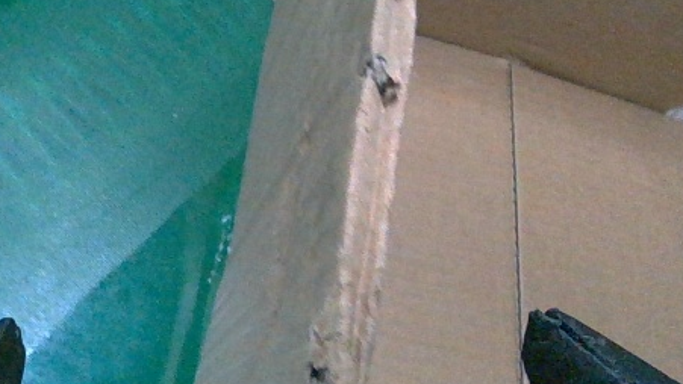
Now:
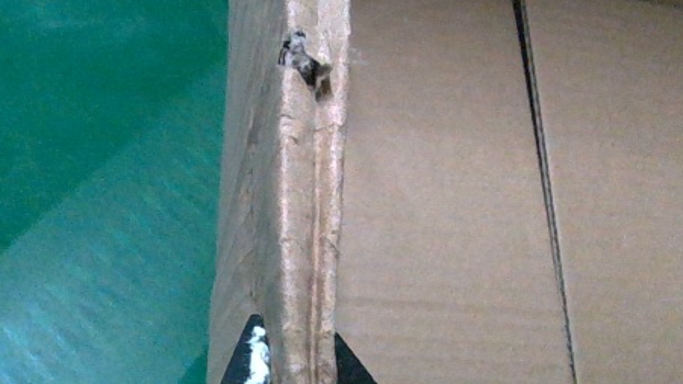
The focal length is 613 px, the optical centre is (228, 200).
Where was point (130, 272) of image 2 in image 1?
[156, 55]
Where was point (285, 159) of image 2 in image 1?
moved
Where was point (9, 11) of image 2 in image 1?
out of view
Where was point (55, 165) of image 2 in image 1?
out of view
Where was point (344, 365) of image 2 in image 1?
on the gripper
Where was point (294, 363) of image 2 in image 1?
moved
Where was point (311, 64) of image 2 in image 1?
moved
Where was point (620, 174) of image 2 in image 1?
out of view
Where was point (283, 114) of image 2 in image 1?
moved
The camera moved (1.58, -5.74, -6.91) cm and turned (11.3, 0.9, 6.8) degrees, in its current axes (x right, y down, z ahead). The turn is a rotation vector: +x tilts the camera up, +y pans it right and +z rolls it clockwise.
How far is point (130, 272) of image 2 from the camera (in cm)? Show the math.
Match in image 1: (156, 55)
Lens distortion: small
Corrected for the turn = (156, 55) rotated by (-11.3, -0.9, -6.8) degrees = (139, 188)
Shift in y = 188 - 272 = -84 px
Pixels from centre = 188 - 200 = -12 px
Depth = (focal length × move down - pixels from centre × move ahead) / shift = (613 × (-5.74) - (-12) × (-6.91)) / (-84) = (-3518.62 - 82.92) / (-84) = -3601.54 / (-84) = 42.9 cm
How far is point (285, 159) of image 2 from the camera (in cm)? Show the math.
Match in image 1: it moved, so can't triangulate
Estimated depth ≈ 7.9 cm
